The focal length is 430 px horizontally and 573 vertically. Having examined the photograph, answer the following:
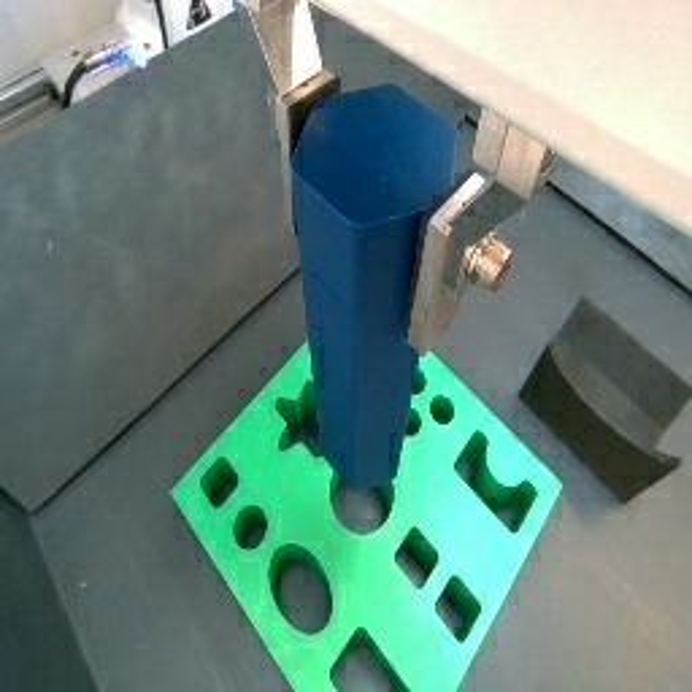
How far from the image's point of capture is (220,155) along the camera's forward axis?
0.419 meters

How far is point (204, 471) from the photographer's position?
345 mm

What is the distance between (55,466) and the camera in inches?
14.83

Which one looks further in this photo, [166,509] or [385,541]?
[166,509]

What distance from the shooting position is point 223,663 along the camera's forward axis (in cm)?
33.3

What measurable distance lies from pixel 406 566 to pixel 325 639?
93mm

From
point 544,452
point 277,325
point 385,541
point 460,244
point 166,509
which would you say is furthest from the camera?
point 277,325

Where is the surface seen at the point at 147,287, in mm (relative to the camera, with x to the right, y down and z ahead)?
(-179, -43, 397)

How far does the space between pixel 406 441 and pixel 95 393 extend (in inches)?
11.13

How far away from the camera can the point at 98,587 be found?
354 mm

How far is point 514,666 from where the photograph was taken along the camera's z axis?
335mm

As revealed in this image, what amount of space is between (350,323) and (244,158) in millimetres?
337

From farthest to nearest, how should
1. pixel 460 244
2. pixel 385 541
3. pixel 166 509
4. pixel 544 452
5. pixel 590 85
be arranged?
pixel 544 452, pixel 166 509, pixel 385 541, pixel 460 244, pixel 590 85

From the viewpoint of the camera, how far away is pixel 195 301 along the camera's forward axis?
16.83 inches

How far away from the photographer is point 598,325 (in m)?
0.435

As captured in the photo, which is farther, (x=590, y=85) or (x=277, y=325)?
(x=277, y=325)

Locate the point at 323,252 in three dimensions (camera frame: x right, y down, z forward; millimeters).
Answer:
(-5, -23, 136)

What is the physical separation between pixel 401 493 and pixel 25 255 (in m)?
0.333

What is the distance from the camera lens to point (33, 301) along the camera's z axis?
344 mm

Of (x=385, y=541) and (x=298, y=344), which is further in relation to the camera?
(x=298, y=344)

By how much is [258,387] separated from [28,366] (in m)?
0.197

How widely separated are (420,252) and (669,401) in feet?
1.358

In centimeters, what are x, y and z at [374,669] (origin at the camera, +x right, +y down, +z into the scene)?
(2.9, 18.7, 32.8)
